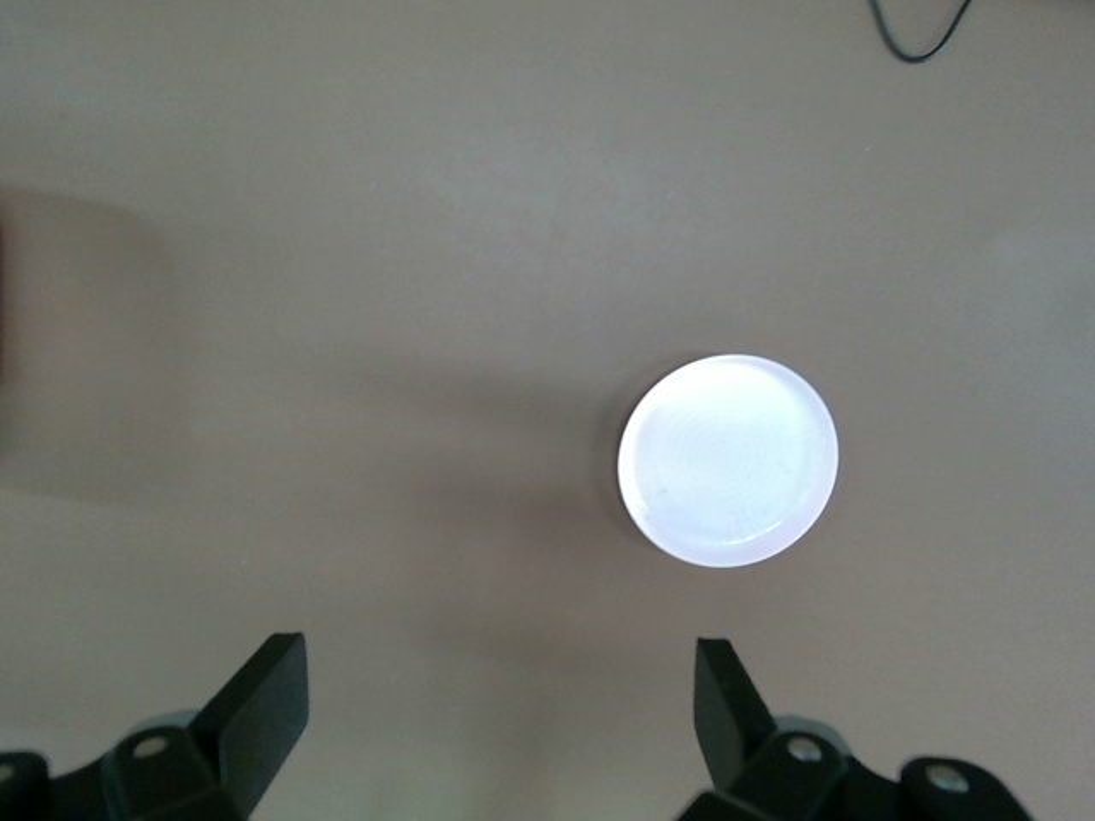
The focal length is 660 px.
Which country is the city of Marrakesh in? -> Marrakesh is in Morocco.
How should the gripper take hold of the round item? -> Gently, by its outer rim
I'm curious how wide the white plate at pixel (729, 459) is. Give it in cm. -> Approx. 18.9cm.
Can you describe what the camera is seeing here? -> A round, bright white object that looks like a shallow dish or lid rests on a plain greyish-beige surface. Two black gripper fingers reach in from the bottom edge, and a bit of dark cable shows at the top right. Soft shadows fall across the surface towards the left.
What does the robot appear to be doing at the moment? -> It seems to be approaching a round white object with its gripper open, perhaps to pick it up.
